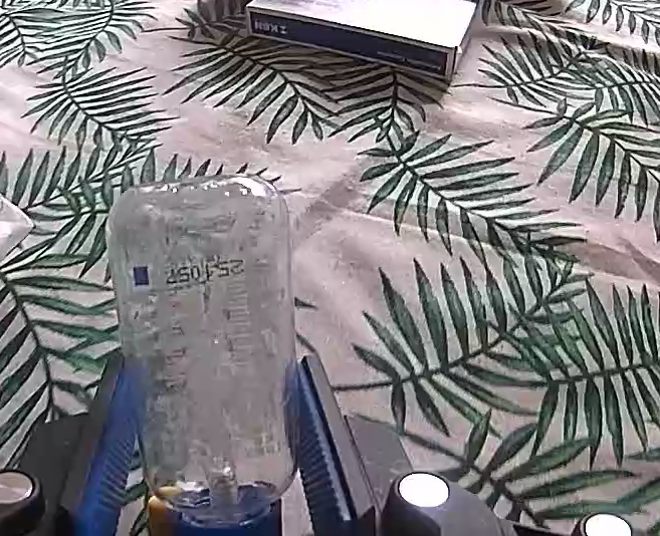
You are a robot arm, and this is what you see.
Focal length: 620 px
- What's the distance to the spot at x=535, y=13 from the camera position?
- 392 millimetres
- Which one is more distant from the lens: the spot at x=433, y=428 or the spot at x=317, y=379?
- the spot at x=433, y=428
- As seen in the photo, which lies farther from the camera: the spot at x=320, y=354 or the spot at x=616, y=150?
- the spot at x=616, y=150
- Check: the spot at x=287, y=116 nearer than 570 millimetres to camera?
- yes
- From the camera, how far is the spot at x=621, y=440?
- 197 millimetres
